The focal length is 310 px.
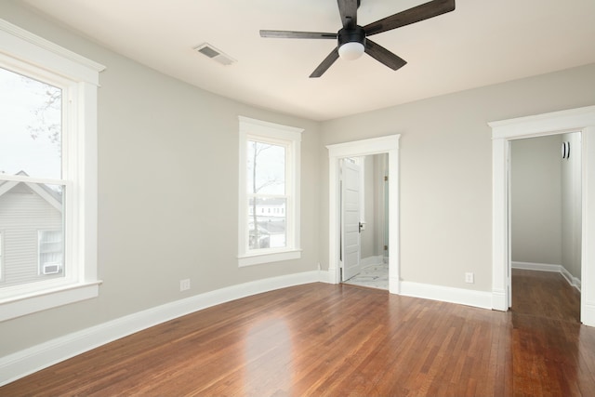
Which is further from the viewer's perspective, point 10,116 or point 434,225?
point 434,225

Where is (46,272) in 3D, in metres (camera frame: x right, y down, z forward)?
(-2.07, 0.61, 2.51)

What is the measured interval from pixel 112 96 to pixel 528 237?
735cm

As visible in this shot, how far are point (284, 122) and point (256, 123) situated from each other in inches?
22.2

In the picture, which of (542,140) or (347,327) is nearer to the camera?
(347,327)

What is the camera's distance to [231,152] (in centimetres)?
418

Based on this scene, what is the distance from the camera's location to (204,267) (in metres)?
3.81

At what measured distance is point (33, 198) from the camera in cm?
243

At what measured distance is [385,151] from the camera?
15.1 feet

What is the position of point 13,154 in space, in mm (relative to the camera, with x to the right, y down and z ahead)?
(-2168, -333, 2328)

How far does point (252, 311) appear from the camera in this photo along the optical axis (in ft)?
12.0

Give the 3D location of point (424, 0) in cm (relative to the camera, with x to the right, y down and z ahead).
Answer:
(91, -143, 220)

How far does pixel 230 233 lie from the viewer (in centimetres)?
413

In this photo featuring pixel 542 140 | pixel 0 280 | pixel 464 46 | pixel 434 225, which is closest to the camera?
pixel 0 280

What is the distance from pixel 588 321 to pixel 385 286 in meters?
2.34

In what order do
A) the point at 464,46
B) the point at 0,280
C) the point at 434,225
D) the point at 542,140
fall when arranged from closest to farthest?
the point at 0,280, the point at 464,46, the point at 434,225, the point at 542,140

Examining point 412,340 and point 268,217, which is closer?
point 412,340

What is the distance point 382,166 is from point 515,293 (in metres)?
3.56

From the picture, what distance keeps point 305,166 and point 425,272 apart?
2.43 m

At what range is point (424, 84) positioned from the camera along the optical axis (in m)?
3.70

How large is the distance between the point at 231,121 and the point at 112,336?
2.83 meters

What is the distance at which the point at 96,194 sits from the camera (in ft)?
9.05

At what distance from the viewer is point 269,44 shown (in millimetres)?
2805
